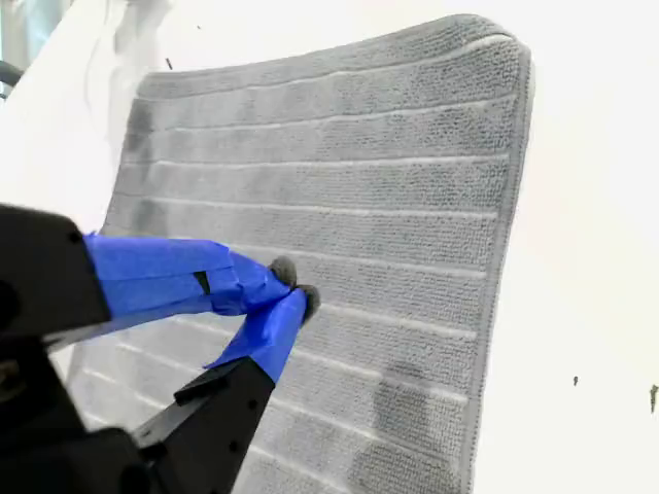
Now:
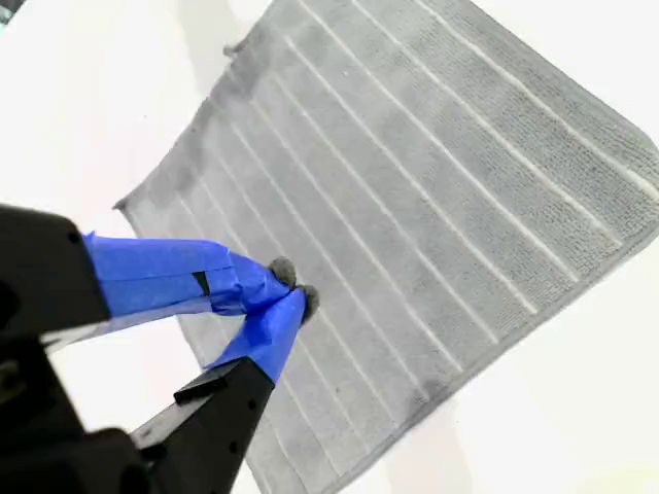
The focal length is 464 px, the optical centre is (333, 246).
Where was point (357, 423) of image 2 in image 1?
out of view
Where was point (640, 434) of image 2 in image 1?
out of view
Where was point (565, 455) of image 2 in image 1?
out of view
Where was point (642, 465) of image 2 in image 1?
out of view
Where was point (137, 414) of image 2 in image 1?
out of view
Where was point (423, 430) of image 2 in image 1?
out of view
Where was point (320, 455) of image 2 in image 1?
out of view
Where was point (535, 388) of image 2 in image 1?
out of view
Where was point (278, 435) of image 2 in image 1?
out of view
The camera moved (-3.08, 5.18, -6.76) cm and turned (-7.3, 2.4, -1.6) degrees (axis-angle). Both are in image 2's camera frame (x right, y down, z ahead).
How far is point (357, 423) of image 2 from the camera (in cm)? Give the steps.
Same point in image 1: out of view, so can't triangulate
Estimated depth ≈ 26.1 cm
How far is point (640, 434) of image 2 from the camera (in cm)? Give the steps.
Same point in image 1: out of view, so can't triangulate
Estimated depth ≈ 20.1 cm
